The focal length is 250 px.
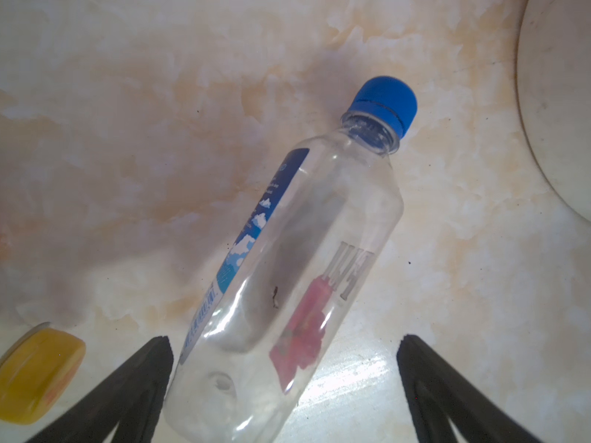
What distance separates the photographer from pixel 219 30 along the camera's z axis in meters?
0.132

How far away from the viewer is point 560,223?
18.9cm

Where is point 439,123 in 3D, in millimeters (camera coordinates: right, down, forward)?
(92, -60, 164)

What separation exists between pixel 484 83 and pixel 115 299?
259mm

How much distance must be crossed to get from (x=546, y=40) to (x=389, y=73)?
103 millimetres

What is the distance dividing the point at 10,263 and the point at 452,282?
0.256m

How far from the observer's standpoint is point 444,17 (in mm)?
160

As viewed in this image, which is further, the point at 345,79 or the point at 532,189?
the point at 532,189

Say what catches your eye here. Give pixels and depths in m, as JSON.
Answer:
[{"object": "blue cap", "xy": [385, 102], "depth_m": 0.119}, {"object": "yellow cap", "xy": [34, 377], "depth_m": 0.089}]

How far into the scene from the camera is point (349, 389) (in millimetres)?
163

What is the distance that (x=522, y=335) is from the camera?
18.8 centimetres

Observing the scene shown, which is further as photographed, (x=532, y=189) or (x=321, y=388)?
(x=532, y=189)

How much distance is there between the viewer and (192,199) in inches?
5.31

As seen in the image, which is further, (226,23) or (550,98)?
(550,98)

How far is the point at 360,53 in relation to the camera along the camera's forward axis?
0.150 metres

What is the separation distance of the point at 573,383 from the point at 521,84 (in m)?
0.210

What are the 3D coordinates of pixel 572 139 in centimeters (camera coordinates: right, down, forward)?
(16.8, -4.7, 15.8)

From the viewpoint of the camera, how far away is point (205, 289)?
0.140 m
